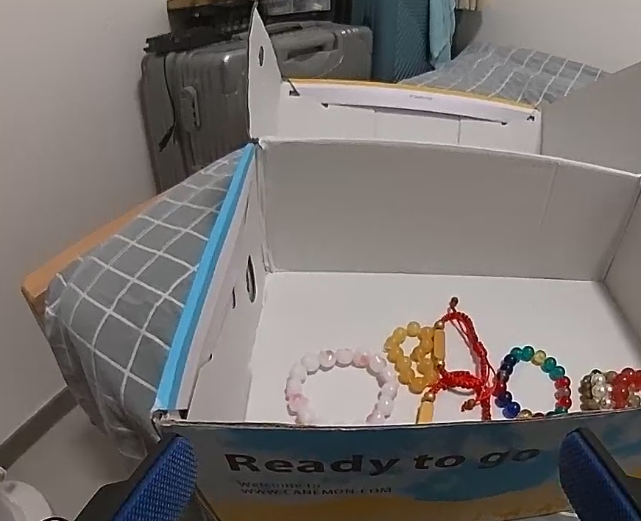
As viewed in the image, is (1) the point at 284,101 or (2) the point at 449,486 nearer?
(2) the point at 449,486

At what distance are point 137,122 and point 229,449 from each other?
86.3cm

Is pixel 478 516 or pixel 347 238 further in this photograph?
pixel 347 238

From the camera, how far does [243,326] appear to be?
0.950 feet

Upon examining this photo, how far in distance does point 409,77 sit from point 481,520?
1077 millimetres

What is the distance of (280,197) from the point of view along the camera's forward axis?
13.82 inches

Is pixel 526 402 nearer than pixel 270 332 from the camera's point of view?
Yes

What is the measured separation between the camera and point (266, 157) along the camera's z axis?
0.330 metres

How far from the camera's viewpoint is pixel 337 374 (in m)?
0.300

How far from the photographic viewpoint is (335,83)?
544mm

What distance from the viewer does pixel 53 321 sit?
0.429 metres

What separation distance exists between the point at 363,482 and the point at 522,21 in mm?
1402

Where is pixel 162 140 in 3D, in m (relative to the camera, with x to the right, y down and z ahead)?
(-0.304, -0.233, 0.809)

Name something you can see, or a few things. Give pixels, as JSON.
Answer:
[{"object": "yellow bead bracelet", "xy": [411, 349]}, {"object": "red cord bracelet", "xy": [462, 380]}, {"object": "pink bracelet", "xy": [338, 383]}, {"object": "multicolour bracelet", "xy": [530, 383]}]

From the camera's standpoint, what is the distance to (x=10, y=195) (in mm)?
686

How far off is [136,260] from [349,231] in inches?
8.13

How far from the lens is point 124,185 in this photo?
2.913 feet

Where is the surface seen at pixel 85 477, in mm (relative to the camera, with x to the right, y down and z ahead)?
(-519, 436, 790)
